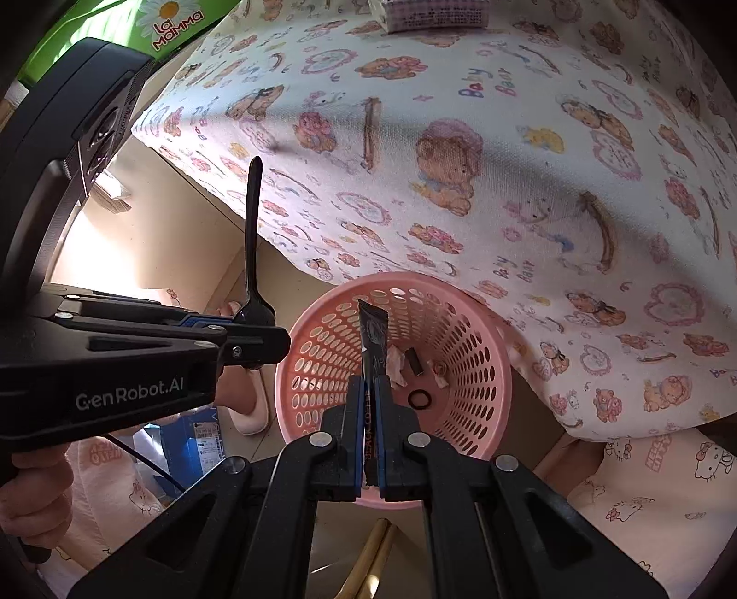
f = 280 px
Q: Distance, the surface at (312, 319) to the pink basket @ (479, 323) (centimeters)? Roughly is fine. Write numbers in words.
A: Eighteen centimetres
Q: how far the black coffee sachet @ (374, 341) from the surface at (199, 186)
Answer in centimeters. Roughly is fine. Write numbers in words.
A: Forty-three centimetres
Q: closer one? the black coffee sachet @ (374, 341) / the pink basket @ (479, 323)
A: The black coffee sachet
